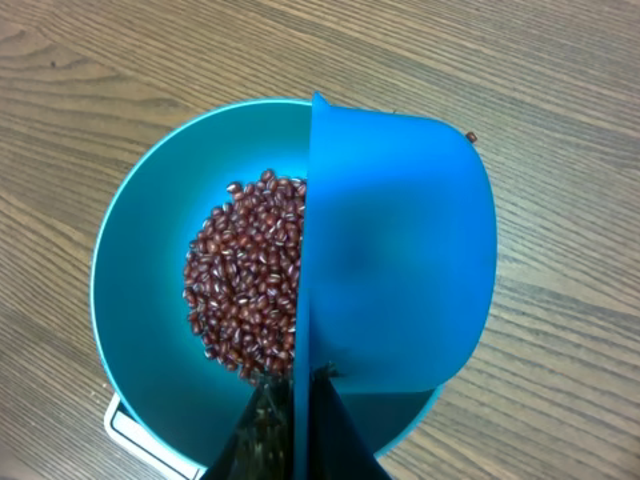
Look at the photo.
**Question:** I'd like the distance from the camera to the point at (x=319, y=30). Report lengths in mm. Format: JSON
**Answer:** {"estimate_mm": 301}

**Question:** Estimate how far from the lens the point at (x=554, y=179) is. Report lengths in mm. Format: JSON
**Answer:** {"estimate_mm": 274}

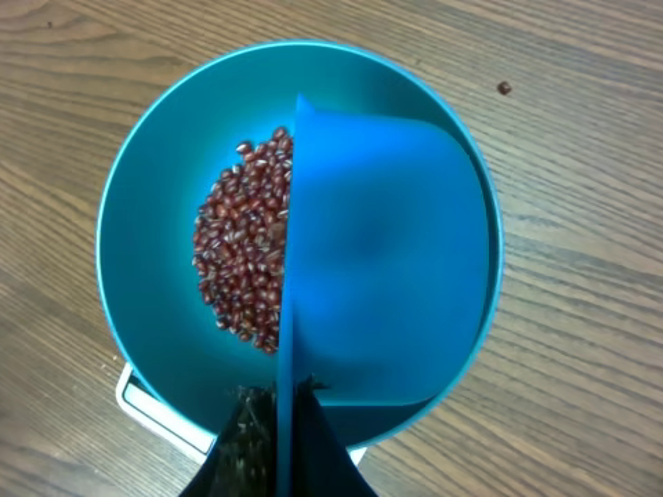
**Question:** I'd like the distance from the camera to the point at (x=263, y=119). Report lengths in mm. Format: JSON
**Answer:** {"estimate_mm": 225}

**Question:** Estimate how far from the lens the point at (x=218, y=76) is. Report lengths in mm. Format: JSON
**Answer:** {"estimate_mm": 188}

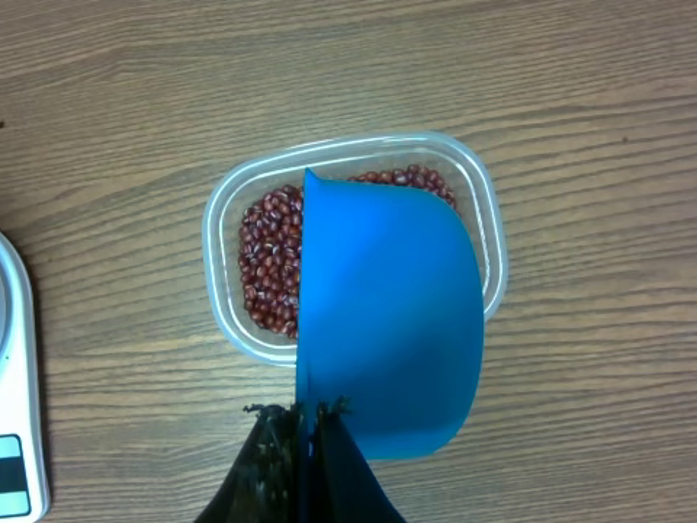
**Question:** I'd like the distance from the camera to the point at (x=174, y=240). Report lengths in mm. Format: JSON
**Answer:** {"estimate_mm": 325}

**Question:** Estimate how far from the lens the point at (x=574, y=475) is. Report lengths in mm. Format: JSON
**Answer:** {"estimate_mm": 311}

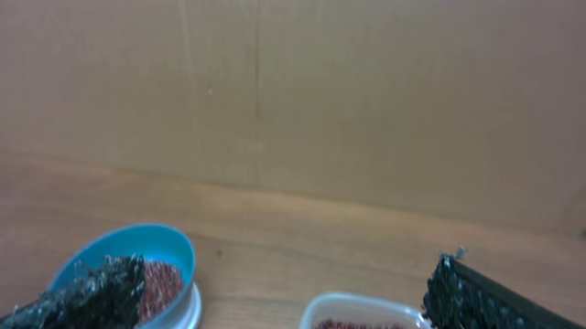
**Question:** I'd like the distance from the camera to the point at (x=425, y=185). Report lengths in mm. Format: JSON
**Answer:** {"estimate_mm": 590}

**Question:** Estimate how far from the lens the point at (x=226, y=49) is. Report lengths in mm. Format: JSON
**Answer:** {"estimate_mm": 534}

